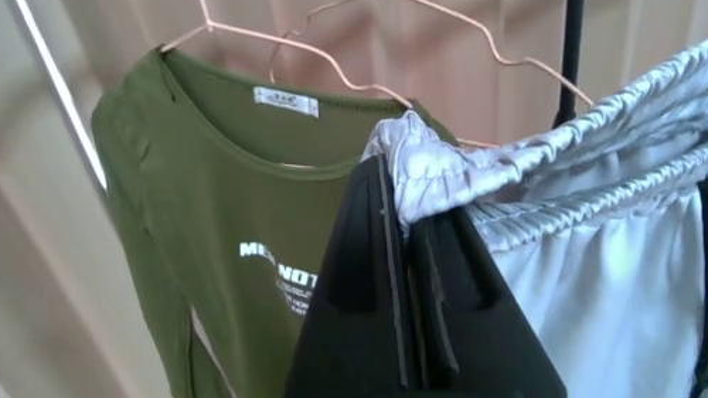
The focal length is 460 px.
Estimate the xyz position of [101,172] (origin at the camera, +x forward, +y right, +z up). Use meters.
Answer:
(0.586, -0.315, 0.034)

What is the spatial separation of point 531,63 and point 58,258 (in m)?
0.792

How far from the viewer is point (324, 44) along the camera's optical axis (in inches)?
25.48

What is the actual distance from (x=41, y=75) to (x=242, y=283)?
1.055ft

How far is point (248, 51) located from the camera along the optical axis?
1.995 feet

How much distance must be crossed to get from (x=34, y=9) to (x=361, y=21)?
38.4 centimetres

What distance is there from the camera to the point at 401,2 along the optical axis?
0.670 metres

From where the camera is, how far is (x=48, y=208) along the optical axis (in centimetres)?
60.6

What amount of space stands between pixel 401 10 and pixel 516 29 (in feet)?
0.681

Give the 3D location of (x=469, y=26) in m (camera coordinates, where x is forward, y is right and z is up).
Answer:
(0.722, 0.179, 0.269)

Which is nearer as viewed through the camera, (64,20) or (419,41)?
(64,20)

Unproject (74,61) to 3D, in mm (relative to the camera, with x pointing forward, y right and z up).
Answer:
(514, -307, 151)

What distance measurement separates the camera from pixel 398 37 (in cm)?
68.8

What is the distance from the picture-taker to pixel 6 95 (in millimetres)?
527

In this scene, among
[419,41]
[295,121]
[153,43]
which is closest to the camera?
[295,121]

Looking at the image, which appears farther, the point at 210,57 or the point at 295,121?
the point at 210,57

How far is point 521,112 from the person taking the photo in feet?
2.746

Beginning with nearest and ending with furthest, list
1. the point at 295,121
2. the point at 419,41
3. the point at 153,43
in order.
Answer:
the point at 295,121, the point at 153,43, the point at 419,41

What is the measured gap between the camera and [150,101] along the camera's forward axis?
452mm

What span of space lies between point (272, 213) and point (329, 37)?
30.2cm

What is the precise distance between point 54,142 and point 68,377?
388mm

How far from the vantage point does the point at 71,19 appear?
495mm

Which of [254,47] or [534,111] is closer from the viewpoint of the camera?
[254,47]
